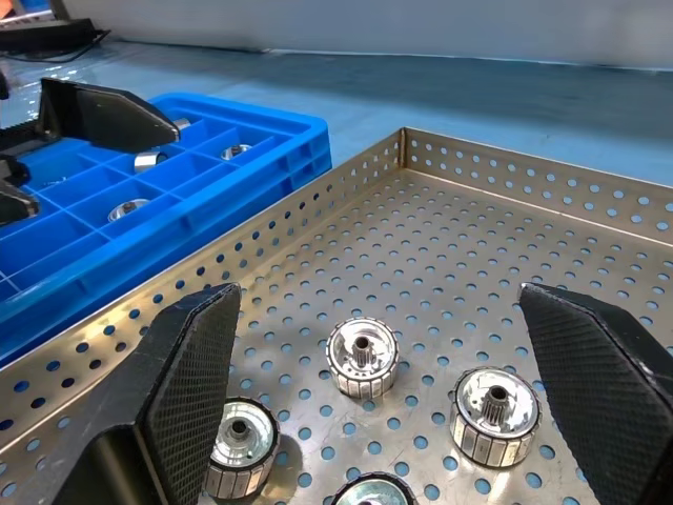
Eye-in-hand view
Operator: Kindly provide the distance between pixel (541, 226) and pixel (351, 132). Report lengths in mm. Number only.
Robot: 234
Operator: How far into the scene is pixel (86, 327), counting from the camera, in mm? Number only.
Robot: 213
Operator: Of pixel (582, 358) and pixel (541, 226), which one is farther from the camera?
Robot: pixel (541, 226)
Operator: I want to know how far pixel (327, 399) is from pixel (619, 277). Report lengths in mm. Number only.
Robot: 186
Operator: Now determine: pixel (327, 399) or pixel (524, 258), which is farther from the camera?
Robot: pixel (524, 258)
